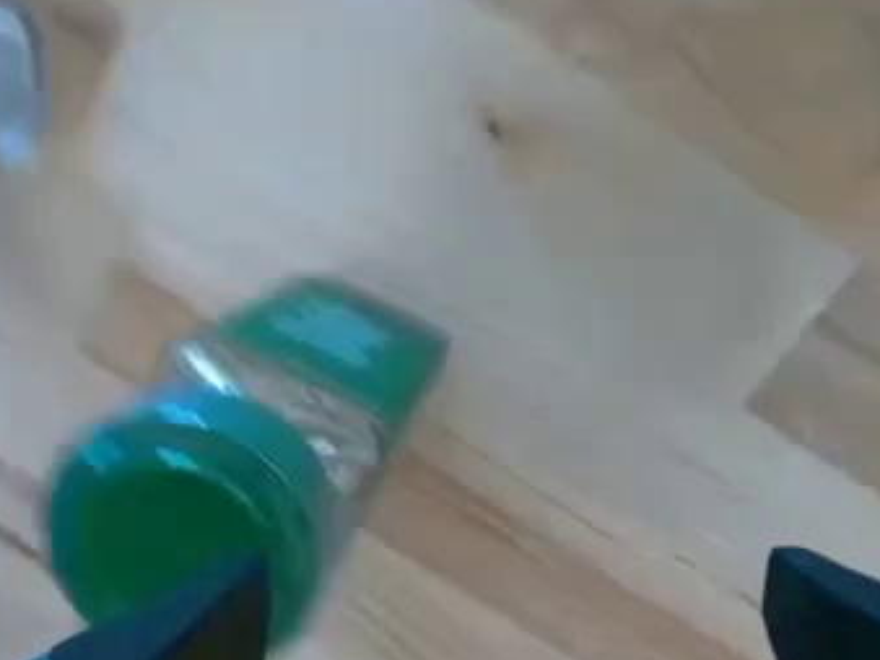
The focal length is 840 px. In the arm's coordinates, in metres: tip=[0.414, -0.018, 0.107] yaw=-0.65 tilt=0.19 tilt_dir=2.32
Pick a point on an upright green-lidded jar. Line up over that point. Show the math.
Upright green-lidded jar: pixel (172, 510)
Spot straight below the gripper: (568, 369)
Error right in the image ~ -0.052 m
Error up in the image ~ 0.003 m
Image right, in the arm's axes = (cos(yaw), sin(yaw)) = (cos(-0.65), sin(-0.65)) = (0.796, -0.605)
Image up, in the arm's axes = (-sin(yaw), cos(yaw)) = (0.605, 0.796)
Move = error right * image right + error up * image up = -0.052 * (0.796, -0.605) + 0.003 * (0.605, 0.796) = (-0.040, 0.034) m
New position = tip + move = (0.414, -0.018) + (-0.040, 0.034) = (0.374, 0.016) m
Length of the move = sqrt((-0.040)**2 + 0.034**2) = 0.052 m
Lined up already (within 0.02 m)? 0.052 >= 0.02, so no
